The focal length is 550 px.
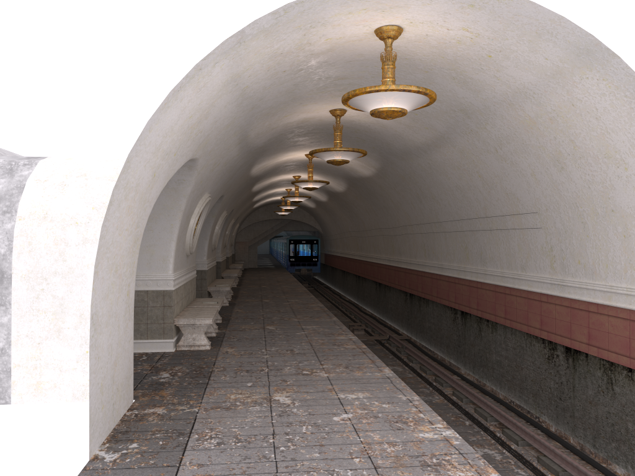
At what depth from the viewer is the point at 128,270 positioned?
18.4ft

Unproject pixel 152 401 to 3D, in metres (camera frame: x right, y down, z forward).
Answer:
(-1.80, 1.78, 5.98)

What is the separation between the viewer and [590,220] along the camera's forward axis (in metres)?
6.86

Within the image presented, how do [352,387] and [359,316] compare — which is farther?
[359,316]

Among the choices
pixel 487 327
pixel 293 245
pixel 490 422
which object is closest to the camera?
pixel 490 422

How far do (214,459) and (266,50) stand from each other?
3805mm

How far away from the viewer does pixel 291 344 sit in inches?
365

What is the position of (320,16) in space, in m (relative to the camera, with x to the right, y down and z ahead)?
(0.03, -2.09, 5.18)

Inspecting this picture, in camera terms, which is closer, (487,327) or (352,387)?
(352,387)

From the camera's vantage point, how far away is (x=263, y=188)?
21.1 metres

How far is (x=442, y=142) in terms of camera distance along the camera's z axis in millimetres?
9403

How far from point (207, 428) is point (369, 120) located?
6.58m

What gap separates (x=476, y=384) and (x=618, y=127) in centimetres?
610

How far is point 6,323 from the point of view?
588 cm

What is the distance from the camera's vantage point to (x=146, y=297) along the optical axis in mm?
8666

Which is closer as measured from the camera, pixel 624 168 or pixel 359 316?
pixel 624 168

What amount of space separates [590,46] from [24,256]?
6.05 metres

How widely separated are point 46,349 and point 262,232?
2832cm

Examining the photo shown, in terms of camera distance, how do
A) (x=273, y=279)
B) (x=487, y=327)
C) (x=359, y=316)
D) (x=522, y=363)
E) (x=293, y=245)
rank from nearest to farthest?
(x=522, y=363), (x=487, y=327), (x=359, y=316), (x=273, y=279), (x=293, y=245)

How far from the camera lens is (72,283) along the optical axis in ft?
19.6

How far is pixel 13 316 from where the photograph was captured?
589 cm

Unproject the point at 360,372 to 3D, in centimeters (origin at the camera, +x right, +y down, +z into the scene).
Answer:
(57, 179, 730)

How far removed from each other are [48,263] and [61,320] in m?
0.64
